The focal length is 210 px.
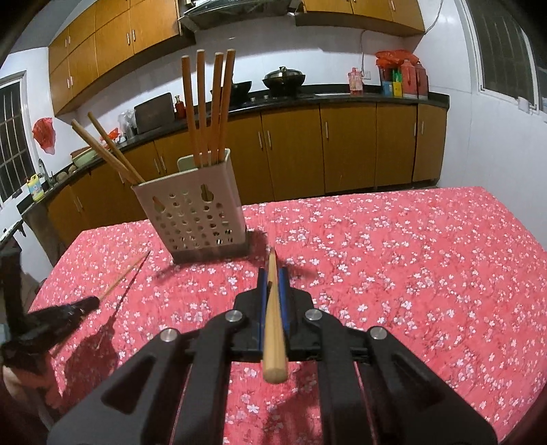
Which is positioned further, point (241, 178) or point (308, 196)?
point (308, 196)

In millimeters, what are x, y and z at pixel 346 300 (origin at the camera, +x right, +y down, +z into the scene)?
(85, 89, 220)

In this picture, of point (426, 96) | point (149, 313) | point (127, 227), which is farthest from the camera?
point (426, 96)

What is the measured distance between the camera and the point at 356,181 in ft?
4.925

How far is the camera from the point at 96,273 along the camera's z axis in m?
0.308

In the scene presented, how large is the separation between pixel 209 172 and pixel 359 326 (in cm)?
23.5

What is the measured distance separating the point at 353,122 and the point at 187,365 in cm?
150.6

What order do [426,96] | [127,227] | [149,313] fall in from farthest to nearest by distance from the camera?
[426,96]
[127,227]
[149,313]

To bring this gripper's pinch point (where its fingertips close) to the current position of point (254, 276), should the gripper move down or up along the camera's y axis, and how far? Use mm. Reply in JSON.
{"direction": "down", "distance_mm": 34}

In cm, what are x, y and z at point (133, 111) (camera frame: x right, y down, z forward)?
(-134.1, -107.9, 147.9)

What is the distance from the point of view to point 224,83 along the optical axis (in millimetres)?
149

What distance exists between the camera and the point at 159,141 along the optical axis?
1229 mm

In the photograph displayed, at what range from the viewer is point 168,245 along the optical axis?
293mm

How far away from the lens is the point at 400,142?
1307mm

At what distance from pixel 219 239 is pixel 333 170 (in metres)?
1.327

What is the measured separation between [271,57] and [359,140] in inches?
41.24

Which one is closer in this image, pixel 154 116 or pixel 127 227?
pixel 127 227

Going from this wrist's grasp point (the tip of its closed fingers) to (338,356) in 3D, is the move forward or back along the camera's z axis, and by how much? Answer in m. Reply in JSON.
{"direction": "back", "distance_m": 0.073}

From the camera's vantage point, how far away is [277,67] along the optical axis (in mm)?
1448

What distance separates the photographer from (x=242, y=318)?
0.077 m

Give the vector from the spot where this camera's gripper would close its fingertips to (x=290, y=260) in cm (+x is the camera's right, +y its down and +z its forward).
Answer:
(2.3, 1.5, 16.0)

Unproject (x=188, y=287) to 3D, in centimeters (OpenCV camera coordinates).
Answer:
(-11.7, 8.9, 26.8)

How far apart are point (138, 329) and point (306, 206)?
0.348 metres

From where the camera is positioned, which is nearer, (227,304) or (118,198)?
(227,304)

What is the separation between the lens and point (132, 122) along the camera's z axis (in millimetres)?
1525

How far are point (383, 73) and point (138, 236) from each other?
7.108ft

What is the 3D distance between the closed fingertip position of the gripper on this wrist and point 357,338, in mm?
69
